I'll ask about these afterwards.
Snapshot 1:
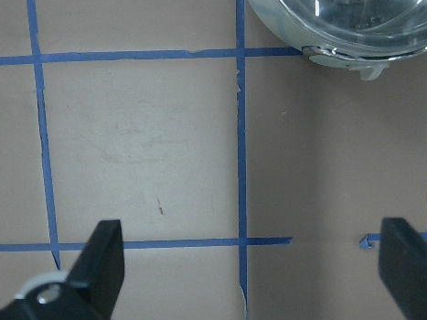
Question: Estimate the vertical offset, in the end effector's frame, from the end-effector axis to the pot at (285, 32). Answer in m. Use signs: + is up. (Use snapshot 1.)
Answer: 0.075

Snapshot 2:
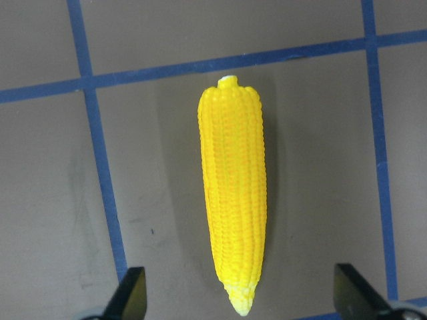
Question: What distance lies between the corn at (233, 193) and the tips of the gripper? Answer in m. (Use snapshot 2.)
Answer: 0.072

